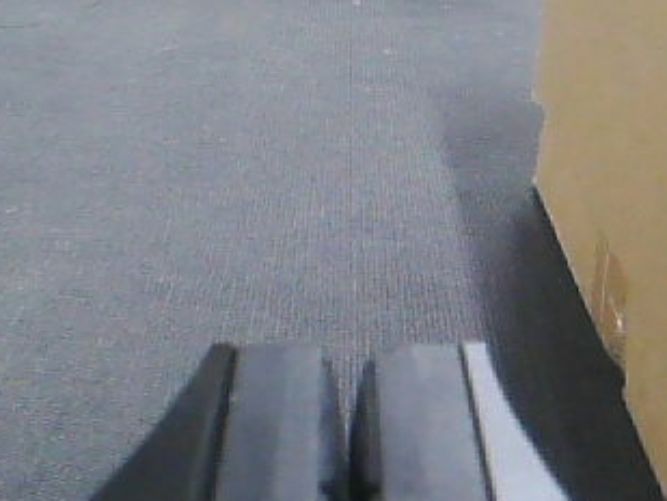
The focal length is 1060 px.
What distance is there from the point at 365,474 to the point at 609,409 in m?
0.304

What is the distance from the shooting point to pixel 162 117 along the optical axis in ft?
1.919

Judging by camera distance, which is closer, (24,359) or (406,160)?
(24,359)

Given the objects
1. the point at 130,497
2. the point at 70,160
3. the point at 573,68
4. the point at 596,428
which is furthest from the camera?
the point at 70,160

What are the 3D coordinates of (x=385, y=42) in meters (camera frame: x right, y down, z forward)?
(0.036, -0.144, 0.729)

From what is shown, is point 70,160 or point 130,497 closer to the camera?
point 130,497

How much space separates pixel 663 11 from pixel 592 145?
0.103 metres

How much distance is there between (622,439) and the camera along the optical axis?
1.177 feet

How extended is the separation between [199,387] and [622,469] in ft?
0.895

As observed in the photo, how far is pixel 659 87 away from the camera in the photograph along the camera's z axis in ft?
1.029

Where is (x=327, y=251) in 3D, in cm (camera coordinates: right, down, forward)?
(-0.3, 0.0, 46.3)

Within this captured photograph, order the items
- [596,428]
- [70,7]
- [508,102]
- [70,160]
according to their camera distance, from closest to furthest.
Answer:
[596,428] → [70,160] → [508,102] → [70,7]

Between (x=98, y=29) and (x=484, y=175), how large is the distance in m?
0.318

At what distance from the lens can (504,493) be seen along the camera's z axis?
8.4 centimetres

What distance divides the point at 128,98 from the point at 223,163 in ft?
0.345

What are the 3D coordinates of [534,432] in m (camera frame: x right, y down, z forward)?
(0.065, 0.058, 0.360)

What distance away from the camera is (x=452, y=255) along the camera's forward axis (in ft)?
1.531

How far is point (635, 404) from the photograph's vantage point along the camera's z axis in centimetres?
36.4

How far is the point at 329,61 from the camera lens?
68.5cm

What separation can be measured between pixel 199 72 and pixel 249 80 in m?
0.033

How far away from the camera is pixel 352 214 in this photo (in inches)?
19.52

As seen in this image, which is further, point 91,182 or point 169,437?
point 91,182

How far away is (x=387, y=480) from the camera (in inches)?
3.32
